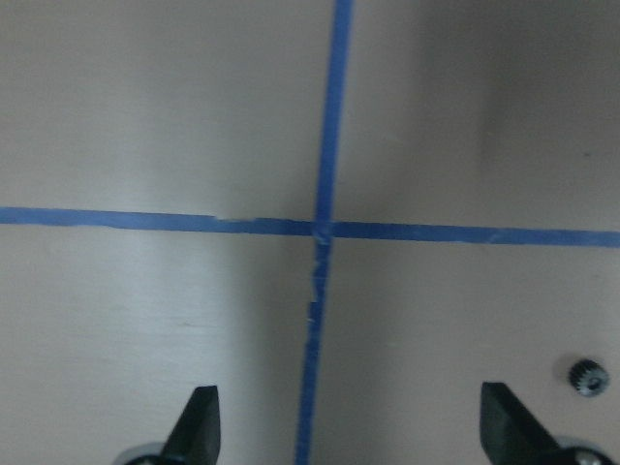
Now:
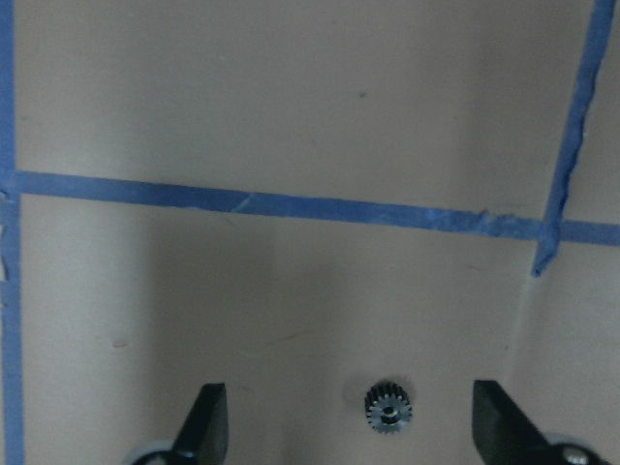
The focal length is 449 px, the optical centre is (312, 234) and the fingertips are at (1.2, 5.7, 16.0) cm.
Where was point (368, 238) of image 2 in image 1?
[582, 257]
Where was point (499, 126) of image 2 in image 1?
out of view
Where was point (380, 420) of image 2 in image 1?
[587, 387]
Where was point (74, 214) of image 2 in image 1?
[370, 250]
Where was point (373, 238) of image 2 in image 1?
[586, 256]
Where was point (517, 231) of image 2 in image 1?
out of view
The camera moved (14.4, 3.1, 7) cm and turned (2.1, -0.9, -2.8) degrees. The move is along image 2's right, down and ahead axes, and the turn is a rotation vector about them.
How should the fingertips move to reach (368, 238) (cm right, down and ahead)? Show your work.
Same point in image 1: (582, 257)
Lens distortion: small
Without the rotation = (582, 257) rotated by (-2.1, 0.9, 2.8) degrees = (591, 287)
Disparity in x = 591 - 368 = 223 px
Pixels from centre = 591 - 312 = 279 px
Depth = (focal length * move right - pixels from centre * move ahead) / disparity = (449 * 14.4 - 279 * 7) / 223 = (6465.6 - 1953) / 223 = 4512.6 / 223 = 20.2 cm
Right of the camera = (x - centre x) * depth / focal length = (368 - 312) * 20.2 / 449 = 2.5 cm
Down from the camera = (y - centre y) * depth / focal length = (238 - 234) * 20.2 / 449 = 0.2 cm
Offset = (right, down, depth) - fingertips = (2.5, 0.2, 20.2) - (1.2, 5.7, 16.0) = (1.3, -5.5, 4.2) cm
Between the fingers? no
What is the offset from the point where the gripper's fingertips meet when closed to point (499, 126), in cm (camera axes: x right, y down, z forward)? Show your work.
Same point in image 1: out of view, so can't triangulate
Estimated depth: about 19.3 cm
Right of the camera = (x - centre x) * depth / focal length = (499 - 312) * 19.3 / 449 = 8.0 cm
Down from the camera = (y - centre y) * depth / focal length = (126 - 234) * 19.3 / 449 = -4.6 cm
Offset = (right, down, depth) - fingertips = (8.0, -4.6, 19.3) - (1.2, 5.7, 16.0) = (6.8, -10.3, 3.3) cm
Between the fingers? no
